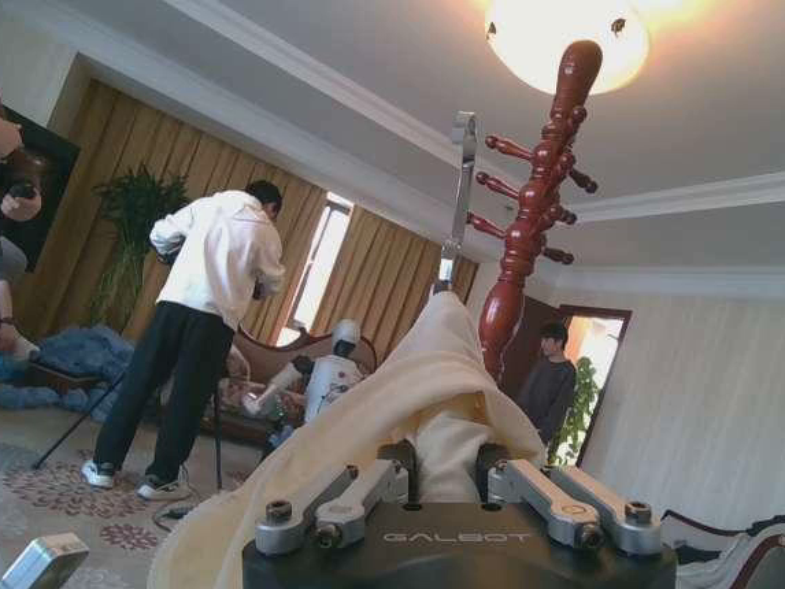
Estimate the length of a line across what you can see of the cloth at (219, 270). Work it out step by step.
Physical size ≈ 61.2 cm
Edge pixels: (211, 197), (225, 322)
Size in pixels = √((225 - 211)² + (322 - 197)²) = 126 px
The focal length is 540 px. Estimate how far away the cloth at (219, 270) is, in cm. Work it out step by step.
Depth = focal length × physical size / size in pixels = 540 × 61.2 / 126 = 262.3 cm
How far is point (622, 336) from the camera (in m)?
4.828
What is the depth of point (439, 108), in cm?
345.4
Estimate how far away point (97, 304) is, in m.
4.242
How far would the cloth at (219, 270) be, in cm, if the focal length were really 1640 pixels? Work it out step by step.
Depth = focal length × physical size / size in pixels = 1640 × 61.2 / 126 = 796.6 cm
